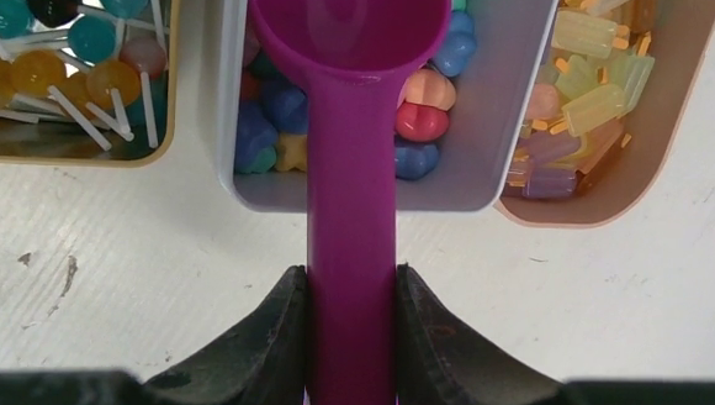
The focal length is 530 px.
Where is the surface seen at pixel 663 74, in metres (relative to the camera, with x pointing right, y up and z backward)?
(0.134, 0.056, -0.232)

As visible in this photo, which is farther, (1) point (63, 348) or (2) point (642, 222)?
(2) point (642, 222)

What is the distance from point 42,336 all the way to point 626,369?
35.2cm

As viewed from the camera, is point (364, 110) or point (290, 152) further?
point (290, 152)

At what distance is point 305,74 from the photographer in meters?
0.129

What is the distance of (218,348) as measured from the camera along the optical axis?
89 mm

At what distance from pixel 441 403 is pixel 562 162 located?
19.7 centimetres

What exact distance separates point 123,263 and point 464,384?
6.70 inches

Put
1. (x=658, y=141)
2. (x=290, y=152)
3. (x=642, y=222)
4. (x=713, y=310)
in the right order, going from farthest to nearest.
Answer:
(x=713, y=310)
(x=642, y=222)
(x=658, y=141)
(x=290, y=152)

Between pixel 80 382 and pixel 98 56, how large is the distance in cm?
15.6

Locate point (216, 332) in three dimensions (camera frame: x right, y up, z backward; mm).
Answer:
(-62, -57, -231)

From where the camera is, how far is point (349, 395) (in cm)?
11.4

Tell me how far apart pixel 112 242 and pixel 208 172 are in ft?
0.147

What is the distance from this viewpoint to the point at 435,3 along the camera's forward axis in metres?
0.138

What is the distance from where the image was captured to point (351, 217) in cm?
12.4

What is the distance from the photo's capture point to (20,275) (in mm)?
192

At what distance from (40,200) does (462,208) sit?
14.9cm

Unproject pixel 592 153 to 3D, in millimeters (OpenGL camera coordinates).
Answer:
(107, 22, -242)

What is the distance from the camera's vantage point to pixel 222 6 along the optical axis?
128 millimetres

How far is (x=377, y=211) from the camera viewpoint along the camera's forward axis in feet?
0.409

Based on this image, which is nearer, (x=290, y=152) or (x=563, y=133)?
(x=290, y=152)

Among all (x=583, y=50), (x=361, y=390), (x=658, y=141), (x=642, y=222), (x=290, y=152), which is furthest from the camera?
(x=642, y=222)

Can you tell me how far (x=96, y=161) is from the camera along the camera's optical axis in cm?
14.6
